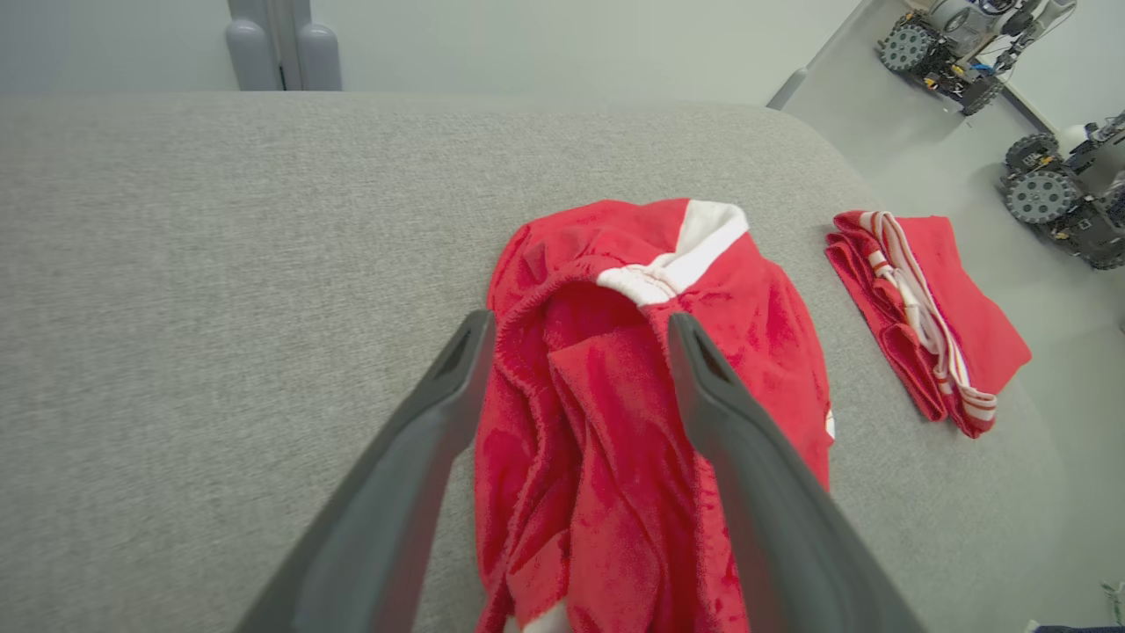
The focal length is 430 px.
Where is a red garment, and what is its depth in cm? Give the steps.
Position in the image: (954, 348)
Endpoints: (870, 212), (994, 412)
Size in pixels = √((994 − 870)² + (412 − 212)²) = 235 px
Physical size ≈ 15.9 cm
Depth = focal length × physical size ÷ size in pixels = 430 × 15.9 ÷ 235 = 29.1 cm
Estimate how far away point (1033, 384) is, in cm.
116.9
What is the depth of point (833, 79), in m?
1.75
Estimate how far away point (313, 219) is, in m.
0.20
